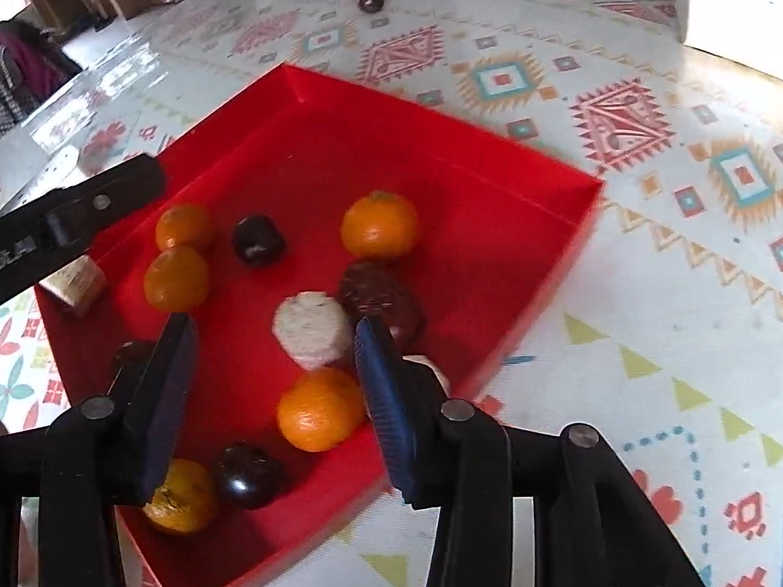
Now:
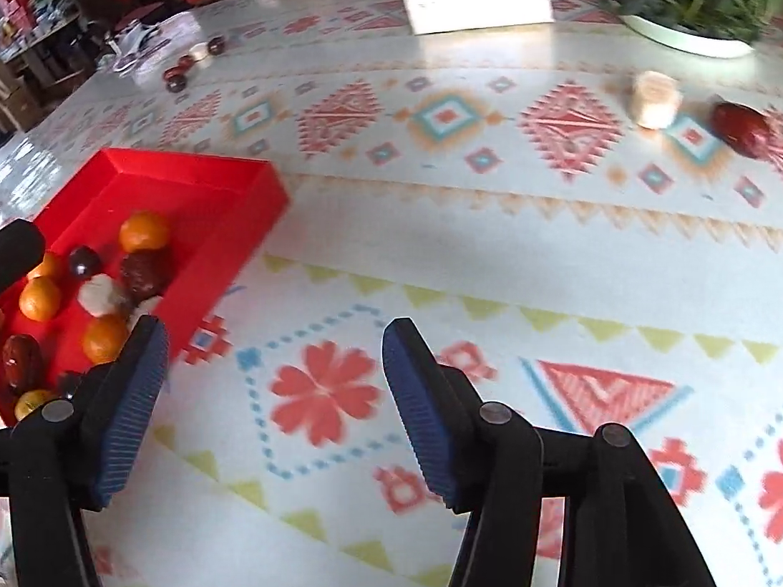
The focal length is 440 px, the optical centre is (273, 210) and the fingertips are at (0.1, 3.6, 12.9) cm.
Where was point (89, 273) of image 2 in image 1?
[266, 258]
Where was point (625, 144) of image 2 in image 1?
out of view
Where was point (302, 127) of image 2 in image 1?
[579, 120]
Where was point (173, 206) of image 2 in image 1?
[393, 180]
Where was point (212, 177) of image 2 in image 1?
[477, 163]
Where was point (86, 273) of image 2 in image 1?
[263, 258]
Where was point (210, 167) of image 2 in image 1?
[470, 142]
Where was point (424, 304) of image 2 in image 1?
[735, 438]
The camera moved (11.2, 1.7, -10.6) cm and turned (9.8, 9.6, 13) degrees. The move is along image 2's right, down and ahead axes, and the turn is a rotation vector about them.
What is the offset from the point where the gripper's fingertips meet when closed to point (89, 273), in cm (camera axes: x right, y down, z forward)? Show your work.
In image 1: (266, 258)
Lens distortion: too large to triangulate
Depth by eye: about 31.7 cm
Right of the camera: about -14.2 cm
Down from the camera: about 4.9 cm
Offset = (right, down, depth) - fingertips = (-14.2, 4.9, 31.7) - (0.1, 3.6, 12.9) = (-14.3, 1.3, 18.8) cm
Between the fingers? no
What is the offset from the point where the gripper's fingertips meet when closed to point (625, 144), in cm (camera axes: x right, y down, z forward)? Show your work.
In image 1: out of view, so can't triangulate
Depth by eye: about 20.4 cm
Right of the camera: about 21.7 cm
Down from the camera: about -4.1 cm
Offset = (right, down, depth) - fingertips = (21.7, -4.1, 20.4) - (0.1, 3.6, 12.9) = (21.6, -7.7, 7.5) cm
Between the fingers? no
